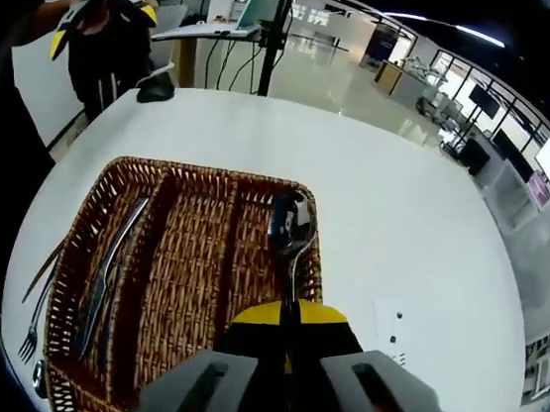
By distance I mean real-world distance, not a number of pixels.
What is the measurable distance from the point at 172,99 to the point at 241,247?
397 millimetres

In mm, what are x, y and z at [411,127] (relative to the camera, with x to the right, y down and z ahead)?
(2521, -1488, 3079)

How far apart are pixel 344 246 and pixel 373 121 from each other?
3.08 metres

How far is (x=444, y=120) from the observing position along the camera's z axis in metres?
3.74

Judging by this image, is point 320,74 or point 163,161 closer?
point 163,161

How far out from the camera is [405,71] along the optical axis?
10.686 feet

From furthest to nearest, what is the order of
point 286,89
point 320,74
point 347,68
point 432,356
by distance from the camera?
point 347,68
point 320,74
point 286,89
point 432,356

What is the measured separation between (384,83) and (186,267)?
547.3cm

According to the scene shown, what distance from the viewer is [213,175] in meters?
0.22

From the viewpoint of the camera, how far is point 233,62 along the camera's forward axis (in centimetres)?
291.9

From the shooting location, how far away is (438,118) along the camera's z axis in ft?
12.56

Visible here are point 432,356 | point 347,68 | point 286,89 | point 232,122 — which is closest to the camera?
point 432,356

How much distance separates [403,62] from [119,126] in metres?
6.04

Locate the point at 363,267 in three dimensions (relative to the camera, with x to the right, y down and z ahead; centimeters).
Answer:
(10.8, 7.7, 23.3)

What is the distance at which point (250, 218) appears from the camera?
240 millimetres

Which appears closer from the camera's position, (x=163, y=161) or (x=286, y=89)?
(x=163, y=161)

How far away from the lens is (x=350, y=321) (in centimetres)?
18.9

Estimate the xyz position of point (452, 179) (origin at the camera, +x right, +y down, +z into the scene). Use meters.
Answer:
(0.523, -0.080, 0.450)

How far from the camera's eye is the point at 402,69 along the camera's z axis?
331.5 cm

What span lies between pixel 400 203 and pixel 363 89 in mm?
4382

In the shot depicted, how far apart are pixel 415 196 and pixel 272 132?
0.31 meters

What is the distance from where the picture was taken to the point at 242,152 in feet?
1.05

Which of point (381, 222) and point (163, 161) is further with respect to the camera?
point (381, 222)
